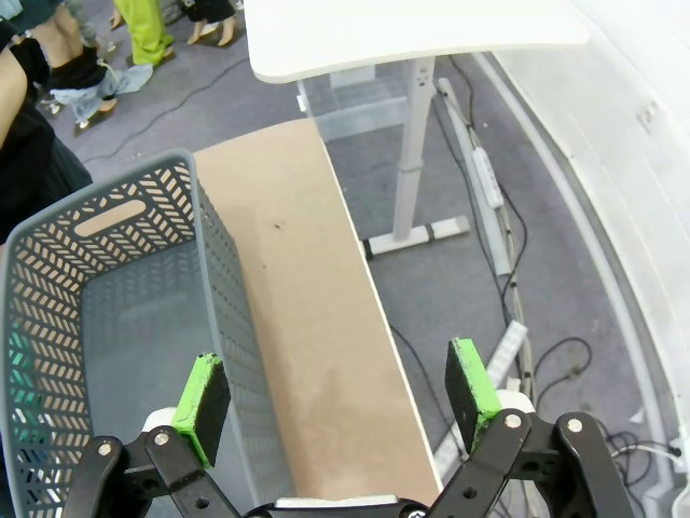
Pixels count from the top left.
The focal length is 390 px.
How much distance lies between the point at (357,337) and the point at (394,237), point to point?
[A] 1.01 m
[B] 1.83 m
[A]
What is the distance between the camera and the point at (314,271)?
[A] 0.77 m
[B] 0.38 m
[B]
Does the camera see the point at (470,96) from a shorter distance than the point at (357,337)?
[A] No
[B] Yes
[A]
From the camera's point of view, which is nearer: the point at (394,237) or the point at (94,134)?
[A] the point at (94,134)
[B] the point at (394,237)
[B]
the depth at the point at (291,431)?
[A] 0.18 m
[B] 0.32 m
[B]
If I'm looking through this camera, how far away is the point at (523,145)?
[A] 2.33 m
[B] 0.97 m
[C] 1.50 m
[C]
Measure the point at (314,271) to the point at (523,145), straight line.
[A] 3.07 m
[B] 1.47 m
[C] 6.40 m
[B]
